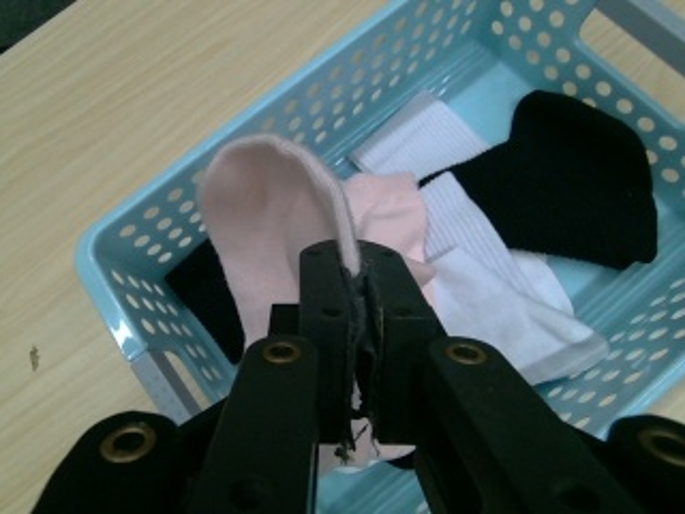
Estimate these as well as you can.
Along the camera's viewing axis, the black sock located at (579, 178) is 11.0 in out.
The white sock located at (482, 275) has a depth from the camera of 10.1 in.
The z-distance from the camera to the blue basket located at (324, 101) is 10.3 in.
